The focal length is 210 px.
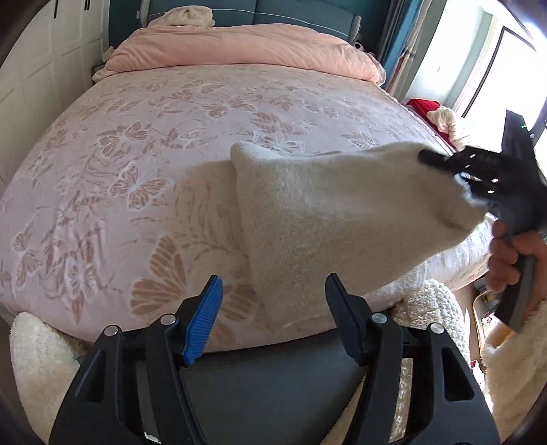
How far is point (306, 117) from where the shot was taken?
0.507m

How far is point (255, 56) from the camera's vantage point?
790 mm

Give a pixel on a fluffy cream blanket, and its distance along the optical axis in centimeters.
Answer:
[431, 307], 22.3 centimeters

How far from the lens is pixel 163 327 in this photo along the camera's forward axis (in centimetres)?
6.6

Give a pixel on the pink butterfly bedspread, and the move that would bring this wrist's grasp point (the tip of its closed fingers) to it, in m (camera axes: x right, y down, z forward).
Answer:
(137, 164), offset (-0.235, -0.135, 0.170)

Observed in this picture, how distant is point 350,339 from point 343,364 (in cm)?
21.0

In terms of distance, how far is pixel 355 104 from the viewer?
710mm

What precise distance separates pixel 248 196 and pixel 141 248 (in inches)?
5.80

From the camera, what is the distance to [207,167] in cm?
32.4

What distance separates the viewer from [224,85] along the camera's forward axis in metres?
0.567

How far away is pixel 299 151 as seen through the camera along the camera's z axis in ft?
1.308

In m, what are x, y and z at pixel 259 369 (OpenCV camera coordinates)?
(-0.016, 0.171, 0.202)

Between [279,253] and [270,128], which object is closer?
[279,253]

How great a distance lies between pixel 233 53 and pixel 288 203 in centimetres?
94.9

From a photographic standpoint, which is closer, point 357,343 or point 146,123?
point 357,343

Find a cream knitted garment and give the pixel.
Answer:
[328, 222]

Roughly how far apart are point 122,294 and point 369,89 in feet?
4.781

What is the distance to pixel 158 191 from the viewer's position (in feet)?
0.910

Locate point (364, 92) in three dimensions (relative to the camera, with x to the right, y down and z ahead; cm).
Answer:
(50.8, -72.3, 92.7)

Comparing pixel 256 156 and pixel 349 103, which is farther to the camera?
pixel 349 103

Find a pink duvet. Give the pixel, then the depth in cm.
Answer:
(239,47), 72.7 cm
